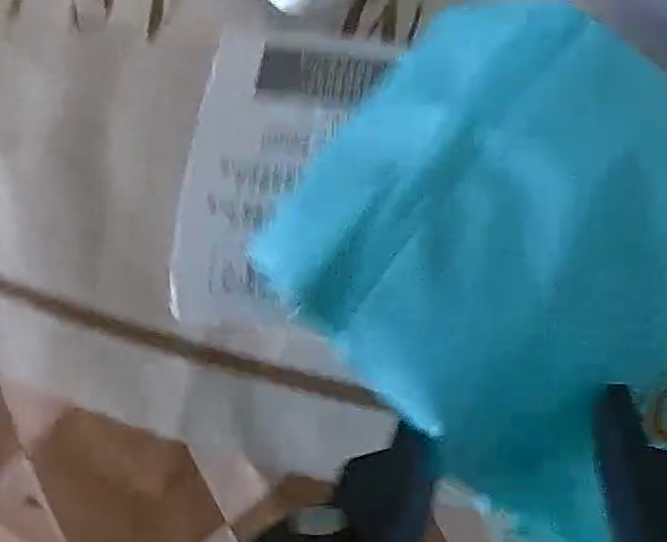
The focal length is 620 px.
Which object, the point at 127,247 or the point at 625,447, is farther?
the point at 127,247

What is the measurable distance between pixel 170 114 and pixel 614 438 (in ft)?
0.376

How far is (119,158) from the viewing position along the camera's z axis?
5.33 inches

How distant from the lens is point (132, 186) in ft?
0.442

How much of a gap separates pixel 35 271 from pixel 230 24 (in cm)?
7.3

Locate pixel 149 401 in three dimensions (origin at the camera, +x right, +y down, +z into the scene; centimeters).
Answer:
(-4.2, 2.8, 13.0)

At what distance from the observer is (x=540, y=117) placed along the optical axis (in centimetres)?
10.0

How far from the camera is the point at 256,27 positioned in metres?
0.139

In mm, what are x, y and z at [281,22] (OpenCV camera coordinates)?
(-15, -58, 139)

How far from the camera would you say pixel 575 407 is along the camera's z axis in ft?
0.343

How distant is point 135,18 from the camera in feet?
0.462

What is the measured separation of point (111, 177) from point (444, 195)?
0.078 m

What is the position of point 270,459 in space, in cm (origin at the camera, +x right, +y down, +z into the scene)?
(-1.5, 4.0, 12.8)

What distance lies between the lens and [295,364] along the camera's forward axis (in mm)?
130

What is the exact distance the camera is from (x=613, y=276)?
0.330ft

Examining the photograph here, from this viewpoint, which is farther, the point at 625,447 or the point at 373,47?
the point at 373,47

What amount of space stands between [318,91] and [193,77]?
0.031 m

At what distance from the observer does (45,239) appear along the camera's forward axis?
0.133 metres

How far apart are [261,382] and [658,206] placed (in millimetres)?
87

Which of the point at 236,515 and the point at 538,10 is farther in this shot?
the point at 236,515

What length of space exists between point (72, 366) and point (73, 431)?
0.047ft
